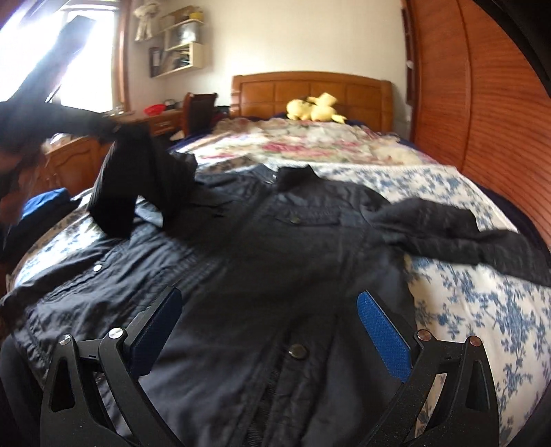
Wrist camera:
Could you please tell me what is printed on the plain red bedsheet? The bedsheet isn't plain red; it is white with a dark blue floral pattern.
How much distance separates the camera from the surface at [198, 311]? ~7.5 in.
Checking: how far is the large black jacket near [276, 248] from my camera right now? ~11.6 in.
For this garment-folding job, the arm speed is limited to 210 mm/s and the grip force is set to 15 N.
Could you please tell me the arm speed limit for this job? The arm speed limit for this job is 210 mm/s.
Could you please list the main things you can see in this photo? Bed, dark garment, soft toy, wardrobe, wall shelves
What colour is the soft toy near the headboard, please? Yellow
